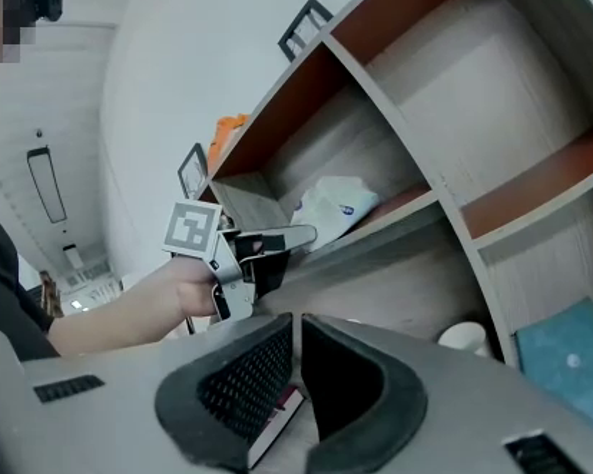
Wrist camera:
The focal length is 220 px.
Q: Distance from camera to the spot at [146, 95]: does it exceed 10in?
A: Yep.
Q: Give me the direct distance from the spot at [235, 194] to the spot at [141, 98]. Use inches. Digits only.
A: 33.3
Q: I'm trying to figure out if the spot at [141, 98] or the spot at [311, 255] is closer to the camera. Which?
A: spot at [311, 255]
Q: quick check: the spot at [480, 335] or the spot at [185, 73] closer to cam?
A: spot at [480, 335]
Q: How far away from the viewer does the spot at [235, 194] sit? Use inches. Digits only.
A: 16.2
Q: Along the viewing direction, how far away is the spot at [387, 59]? Use inches. Digits only.
A: 9.7
